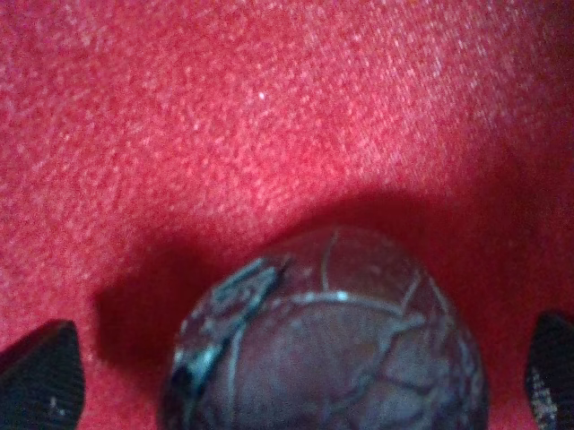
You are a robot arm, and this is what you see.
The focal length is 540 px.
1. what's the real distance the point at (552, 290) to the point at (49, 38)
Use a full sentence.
The distance from the point at (552, 290) to the point at (49, 38) is 13.3 centimetres.
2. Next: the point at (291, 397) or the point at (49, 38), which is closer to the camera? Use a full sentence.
Weighing the point at (291, 397) against the point at (49, 38) for camera distance, the nearer is the point at (291, 397).
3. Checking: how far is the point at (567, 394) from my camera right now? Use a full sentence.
The point at (567, 394) lies at roughly 10.0 centimetres from the camera.
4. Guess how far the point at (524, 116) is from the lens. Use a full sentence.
The distance between the lens and the point at (524, 116) is 12.3 centimetres.
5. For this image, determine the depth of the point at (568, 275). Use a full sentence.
Measured from the camera, the point at (568, 275) is 14.0 centimetres away.
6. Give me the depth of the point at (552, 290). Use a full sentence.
The z-distance from the camera to the point at (552, 290) is 14.1 centimetres.
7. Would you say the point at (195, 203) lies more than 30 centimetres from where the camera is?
no
